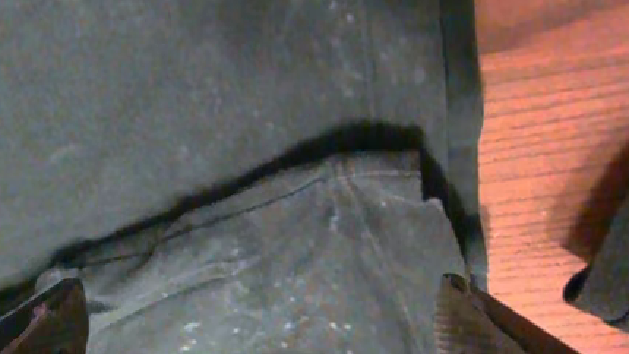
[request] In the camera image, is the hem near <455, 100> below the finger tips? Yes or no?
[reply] No
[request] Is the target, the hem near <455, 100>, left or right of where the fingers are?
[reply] right
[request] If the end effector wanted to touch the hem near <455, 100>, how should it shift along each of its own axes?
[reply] Right by 61 millimeters, then up by 22 millimeters, then forward by 66 millimeters
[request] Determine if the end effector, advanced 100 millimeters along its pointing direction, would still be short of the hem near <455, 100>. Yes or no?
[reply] No
